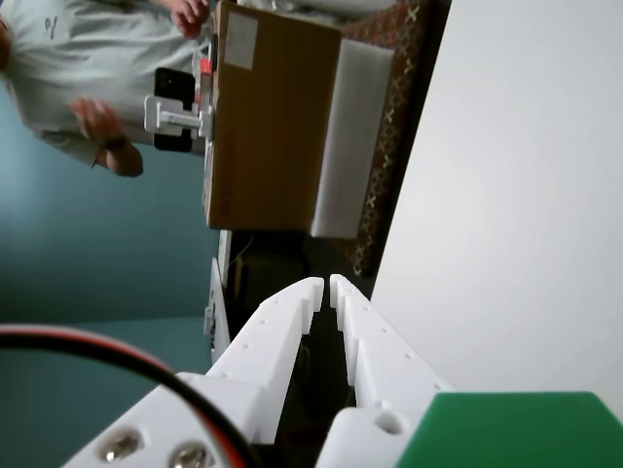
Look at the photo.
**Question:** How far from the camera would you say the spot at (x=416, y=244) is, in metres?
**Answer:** Approximately 0.379 metres

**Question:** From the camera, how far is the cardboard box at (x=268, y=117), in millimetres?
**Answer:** Approximately 671 millimetres

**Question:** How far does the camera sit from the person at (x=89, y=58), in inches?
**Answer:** Approximately 36.4 inches

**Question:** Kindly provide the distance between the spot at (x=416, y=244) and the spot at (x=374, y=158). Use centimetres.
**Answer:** Approximately 40.6 centimetres

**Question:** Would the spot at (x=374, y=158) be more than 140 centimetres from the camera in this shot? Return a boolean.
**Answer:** False

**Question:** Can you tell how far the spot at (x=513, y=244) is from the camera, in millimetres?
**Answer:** Approximately 265 millimetres

